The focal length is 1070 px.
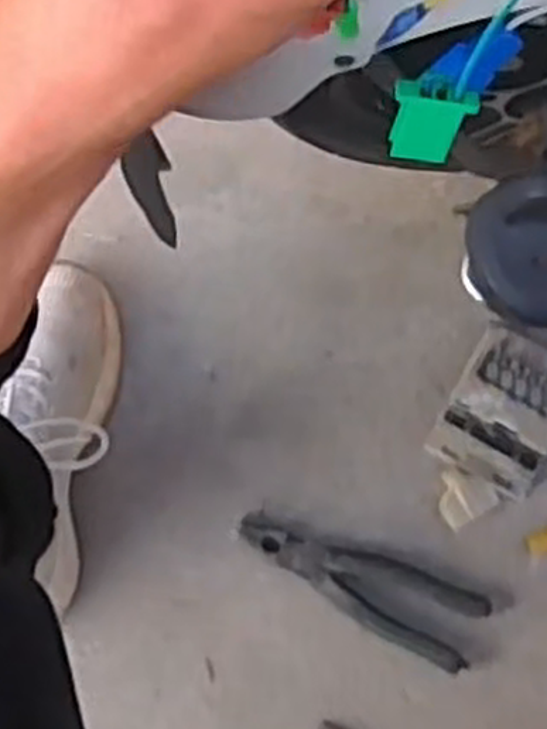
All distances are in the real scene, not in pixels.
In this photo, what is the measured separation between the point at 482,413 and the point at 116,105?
0.609 metres

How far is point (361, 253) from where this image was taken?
0.839m

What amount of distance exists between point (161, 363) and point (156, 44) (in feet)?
2.165

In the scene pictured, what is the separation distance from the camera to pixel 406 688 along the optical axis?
798 millimetres

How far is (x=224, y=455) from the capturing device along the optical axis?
0.829 meters

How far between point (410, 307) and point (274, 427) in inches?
5.48

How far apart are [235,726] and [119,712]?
8.5 cm

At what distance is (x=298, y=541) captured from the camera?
815mm

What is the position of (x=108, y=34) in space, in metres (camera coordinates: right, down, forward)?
(-0.030, -0.059, 0.188)

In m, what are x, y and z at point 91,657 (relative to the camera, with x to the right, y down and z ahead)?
(-0.132, 0.212, 0.826)

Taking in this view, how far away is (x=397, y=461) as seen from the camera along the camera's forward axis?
819 mm

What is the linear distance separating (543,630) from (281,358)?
274 mm

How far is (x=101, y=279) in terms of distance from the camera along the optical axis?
840mm

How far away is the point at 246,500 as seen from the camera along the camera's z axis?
2.702 ft

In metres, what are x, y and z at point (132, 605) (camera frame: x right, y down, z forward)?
(-0.103, 0.175, 0.828)

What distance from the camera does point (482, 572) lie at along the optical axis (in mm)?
796

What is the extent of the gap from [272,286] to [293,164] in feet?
0.323

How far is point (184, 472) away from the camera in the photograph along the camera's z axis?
82.9 centimetres
